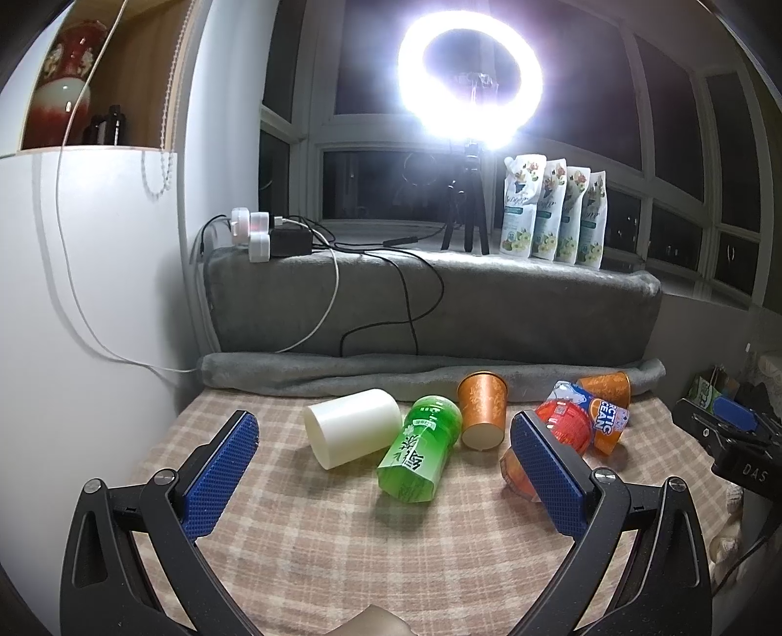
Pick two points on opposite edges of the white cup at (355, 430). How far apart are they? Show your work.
Physical span ≈ 6.7 cm
Edge pixels: (344, 396), (364, 455)
Span in the image = √((364 − 344)² + (455 − 396)²) = 62 px
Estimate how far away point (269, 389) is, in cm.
41.8
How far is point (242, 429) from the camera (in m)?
0.093
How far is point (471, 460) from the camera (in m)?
0.323
